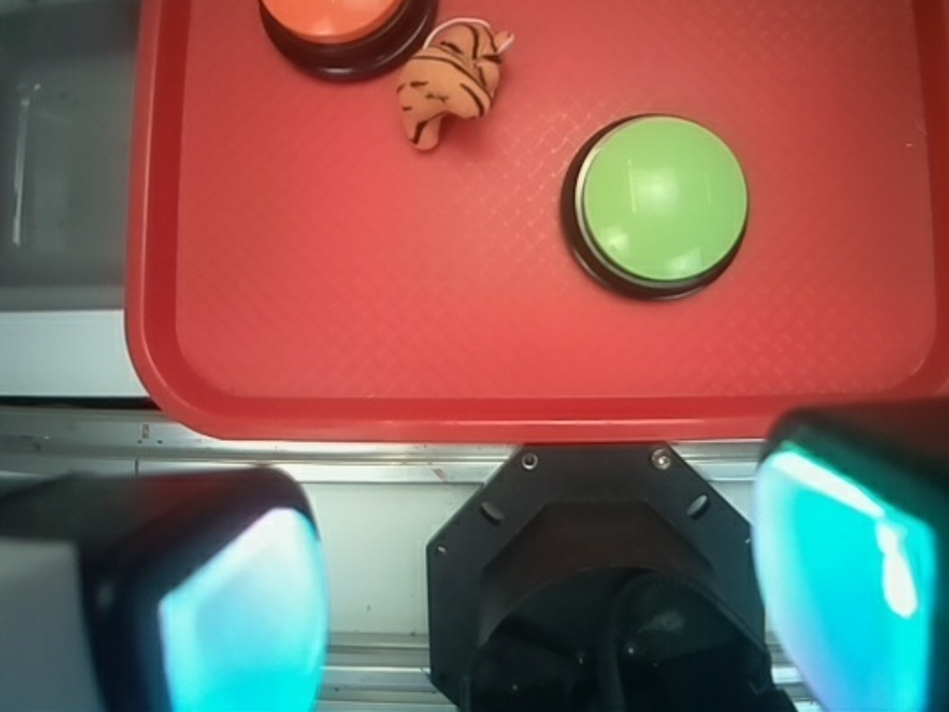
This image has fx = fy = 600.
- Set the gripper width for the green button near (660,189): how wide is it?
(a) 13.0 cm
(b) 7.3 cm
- (b)
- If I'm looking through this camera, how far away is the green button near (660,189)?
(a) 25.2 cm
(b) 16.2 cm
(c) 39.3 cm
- (a)
